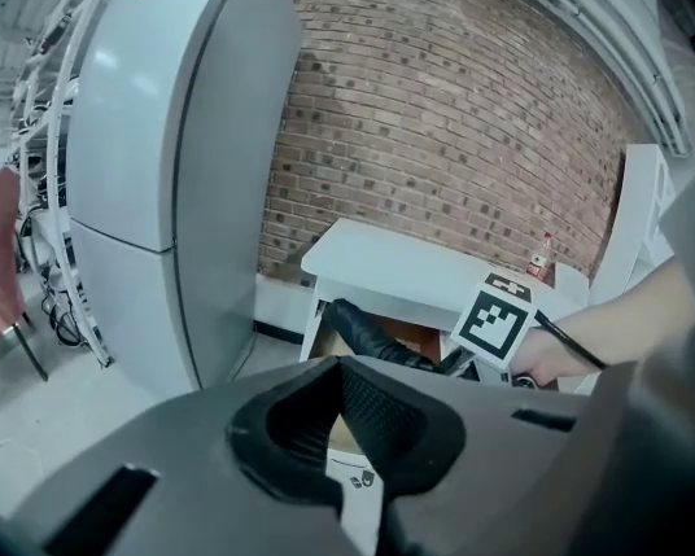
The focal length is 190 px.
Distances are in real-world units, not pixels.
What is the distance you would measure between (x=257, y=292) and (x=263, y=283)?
71mm

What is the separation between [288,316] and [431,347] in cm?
78.8

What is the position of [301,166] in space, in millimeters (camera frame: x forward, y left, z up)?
(756, 196, 484)

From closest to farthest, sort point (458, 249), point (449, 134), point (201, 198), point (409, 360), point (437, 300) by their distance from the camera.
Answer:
point (409, 360)
point (437, 300)
point (201, 198)
point (449, 134)
point (458, 249)

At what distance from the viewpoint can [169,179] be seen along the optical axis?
0.25 m

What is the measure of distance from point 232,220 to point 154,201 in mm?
321

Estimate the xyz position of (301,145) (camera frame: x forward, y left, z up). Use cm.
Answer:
(71.8, 19.2, 56.7)

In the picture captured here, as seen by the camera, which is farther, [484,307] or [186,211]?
[186,211]

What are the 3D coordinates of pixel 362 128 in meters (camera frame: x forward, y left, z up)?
(0.684, -0.071, 0.616)

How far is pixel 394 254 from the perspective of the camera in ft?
1.67

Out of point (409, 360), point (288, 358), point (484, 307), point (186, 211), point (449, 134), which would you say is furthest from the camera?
point (288, 358)

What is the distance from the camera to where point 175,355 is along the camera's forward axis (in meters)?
0.42

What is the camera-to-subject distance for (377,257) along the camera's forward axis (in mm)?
447

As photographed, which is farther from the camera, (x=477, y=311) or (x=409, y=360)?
(x=409, y=360)

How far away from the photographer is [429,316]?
384mm

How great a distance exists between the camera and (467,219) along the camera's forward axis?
82.7cm

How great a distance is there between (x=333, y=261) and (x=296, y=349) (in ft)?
2.96

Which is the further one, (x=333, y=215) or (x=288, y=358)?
(x=288, y=358)

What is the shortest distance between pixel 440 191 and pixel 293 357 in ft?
3.67

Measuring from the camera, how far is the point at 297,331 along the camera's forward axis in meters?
1.07

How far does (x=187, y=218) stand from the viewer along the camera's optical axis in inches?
13.78

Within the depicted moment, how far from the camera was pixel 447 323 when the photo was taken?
0.39 metres

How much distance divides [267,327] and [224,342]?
1.114 feet
